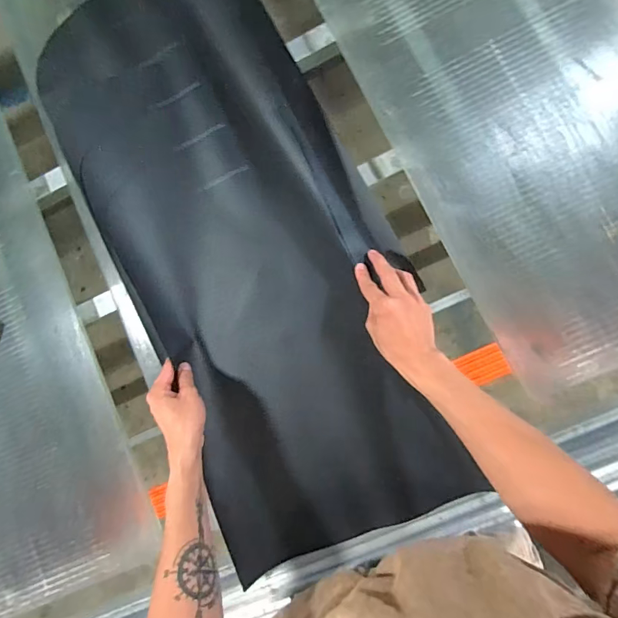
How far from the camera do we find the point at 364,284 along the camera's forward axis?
1.894ft

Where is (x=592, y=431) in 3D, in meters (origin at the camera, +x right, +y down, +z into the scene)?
(0.391, 0.166, 0.632)

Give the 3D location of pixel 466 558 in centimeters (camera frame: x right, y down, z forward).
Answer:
(12.1, 19.5, 35.7)

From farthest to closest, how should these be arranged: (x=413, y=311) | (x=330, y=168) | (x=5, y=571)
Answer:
(x=5, y=571), (x=330, y=168), (x=413, y=311)

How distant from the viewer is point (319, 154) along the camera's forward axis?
60.1 centimetres

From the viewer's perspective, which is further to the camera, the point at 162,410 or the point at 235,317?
the point at 235,317

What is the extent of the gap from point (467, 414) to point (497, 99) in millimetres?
480

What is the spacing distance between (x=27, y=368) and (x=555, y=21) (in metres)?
1.027

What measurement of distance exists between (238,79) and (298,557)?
0.767m

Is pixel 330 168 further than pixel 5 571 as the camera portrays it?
No

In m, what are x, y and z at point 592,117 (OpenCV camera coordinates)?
(0.417, -0.289, 0.623)

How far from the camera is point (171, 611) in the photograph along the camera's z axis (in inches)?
16.83

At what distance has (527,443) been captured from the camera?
44.6 centimetres

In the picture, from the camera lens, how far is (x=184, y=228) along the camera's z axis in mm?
606

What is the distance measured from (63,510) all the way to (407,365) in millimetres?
620

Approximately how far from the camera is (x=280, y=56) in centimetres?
60.4

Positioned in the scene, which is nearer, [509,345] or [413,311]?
[413,311]

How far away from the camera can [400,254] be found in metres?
0.636

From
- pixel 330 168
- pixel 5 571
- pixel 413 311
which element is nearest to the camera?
pixel 413 311

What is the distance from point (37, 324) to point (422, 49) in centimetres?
79.6

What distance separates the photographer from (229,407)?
640 mm

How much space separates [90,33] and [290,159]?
1.470 ft

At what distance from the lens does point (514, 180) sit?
62.7 cm
